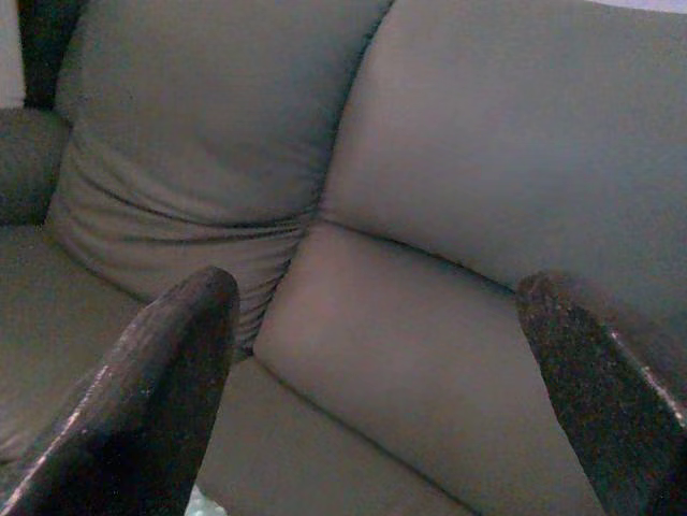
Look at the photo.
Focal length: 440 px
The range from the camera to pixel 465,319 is 56 centimeters.
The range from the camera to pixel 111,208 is 75 centimeters.
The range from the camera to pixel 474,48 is 52 centimeters.
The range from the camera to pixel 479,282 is 56 centimeters.
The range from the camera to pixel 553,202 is 48 centimeters.
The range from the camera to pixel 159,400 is 6 centimeters.
